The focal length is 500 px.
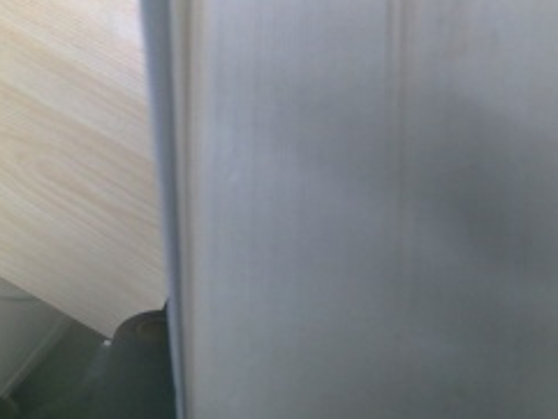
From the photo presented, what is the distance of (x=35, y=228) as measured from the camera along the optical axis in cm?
31.2

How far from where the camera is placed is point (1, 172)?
0.312m

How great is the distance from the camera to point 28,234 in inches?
12.30

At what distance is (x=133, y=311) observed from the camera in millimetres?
309

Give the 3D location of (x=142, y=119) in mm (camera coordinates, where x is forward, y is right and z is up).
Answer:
(307, -83, 55)

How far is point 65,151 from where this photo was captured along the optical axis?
12.19 inches

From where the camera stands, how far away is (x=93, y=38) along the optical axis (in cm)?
30.7

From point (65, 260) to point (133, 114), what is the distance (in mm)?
100

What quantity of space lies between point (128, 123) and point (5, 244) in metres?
0.109

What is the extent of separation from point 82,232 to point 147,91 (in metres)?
0.096

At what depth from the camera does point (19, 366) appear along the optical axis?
37.8 cm

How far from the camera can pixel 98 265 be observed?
0.310 metres

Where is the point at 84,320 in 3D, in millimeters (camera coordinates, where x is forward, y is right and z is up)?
(311, -121, -69)
